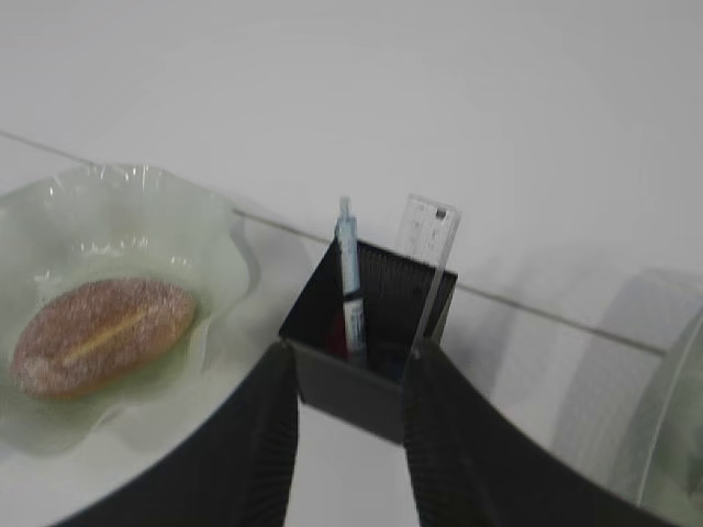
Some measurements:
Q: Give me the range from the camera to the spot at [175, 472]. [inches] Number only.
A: 2.8
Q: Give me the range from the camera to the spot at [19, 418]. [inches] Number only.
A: 12.5
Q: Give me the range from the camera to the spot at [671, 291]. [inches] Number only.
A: 15.6
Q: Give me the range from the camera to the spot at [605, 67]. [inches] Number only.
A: 21.6
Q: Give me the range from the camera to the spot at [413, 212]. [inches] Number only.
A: 11.1
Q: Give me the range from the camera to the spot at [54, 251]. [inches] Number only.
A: 16.4
